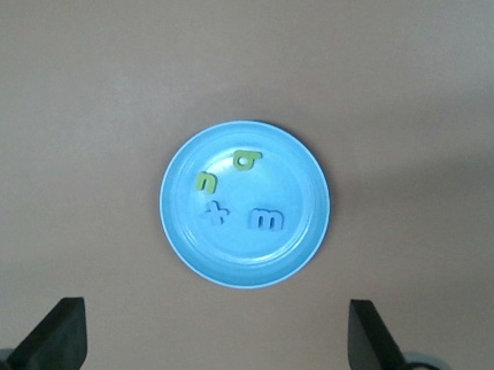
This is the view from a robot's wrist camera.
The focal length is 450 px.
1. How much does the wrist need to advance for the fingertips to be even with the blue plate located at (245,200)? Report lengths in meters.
Something like 0.377 m.
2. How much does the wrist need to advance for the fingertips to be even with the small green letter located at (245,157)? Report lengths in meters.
Something like 0.376 m.
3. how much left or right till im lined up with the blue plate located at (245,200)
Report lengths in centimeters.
About 1.0 cm to the right.
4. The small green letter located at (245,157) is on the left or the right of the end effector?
My answer: right.
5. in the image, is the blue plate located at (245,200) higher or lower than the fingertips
The blue plate located at (245,200) is higher in the image.
